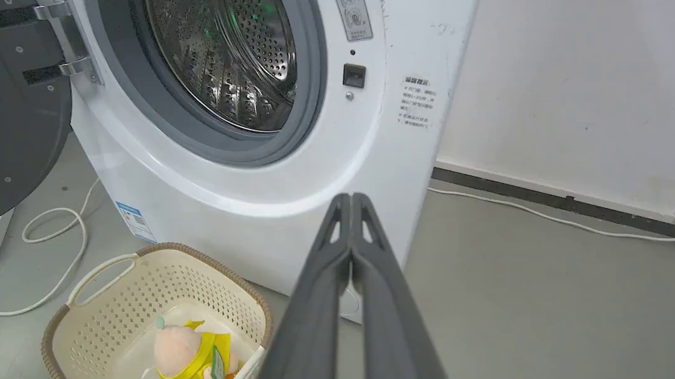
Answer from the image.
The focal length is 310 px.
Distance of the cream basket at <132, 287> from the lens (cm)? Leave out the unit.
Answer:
54.4
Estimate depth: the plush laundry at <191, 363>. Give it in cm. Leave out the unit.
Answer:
40.7
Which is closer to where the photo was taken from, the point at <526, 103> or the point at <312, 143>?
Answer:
point at <312, 143>
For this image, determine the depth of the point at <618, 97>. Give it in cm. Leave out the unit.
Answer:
64.6
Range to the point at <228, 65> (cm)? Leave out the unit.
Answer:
47.2
